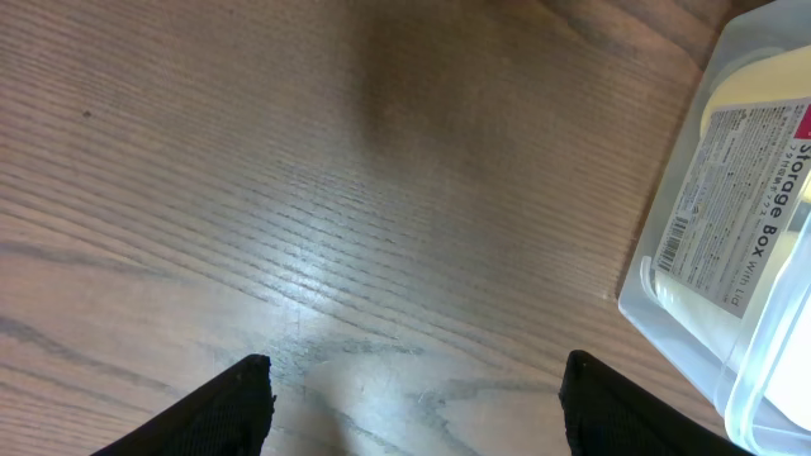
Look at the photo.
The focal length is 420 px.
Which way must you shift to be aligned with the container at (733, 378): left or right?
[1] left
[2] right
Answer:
[2]
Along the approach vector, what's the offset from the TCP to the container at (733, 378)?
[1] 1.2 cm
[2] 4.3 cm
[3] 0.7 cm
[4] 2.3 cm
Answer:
[2]
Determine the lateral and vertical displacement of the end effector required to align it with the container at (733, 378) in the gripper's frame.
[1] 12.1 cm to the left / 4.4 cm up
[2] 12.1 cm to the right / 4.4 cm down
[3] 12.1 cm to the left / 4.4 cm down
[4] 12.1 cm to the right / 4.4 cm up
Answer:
[2]
